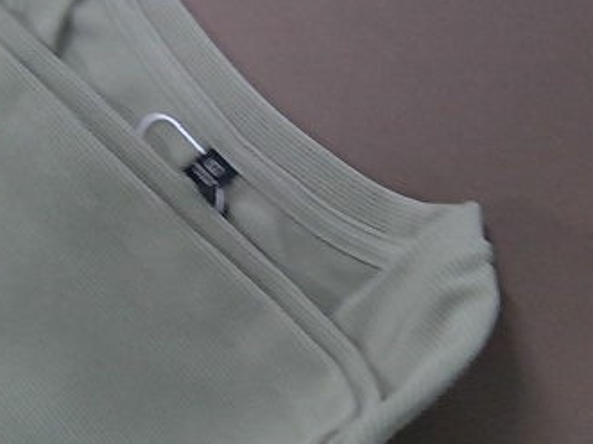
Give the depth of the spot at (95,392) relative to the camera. 12.1 in
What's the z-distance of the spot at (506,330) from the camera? 11.1 in
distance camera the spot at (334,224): 11.6 in
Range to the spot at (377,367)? 11.3 in
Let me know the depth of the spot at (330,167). 11.6 in
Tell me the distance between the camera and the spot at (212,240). 11.9 in
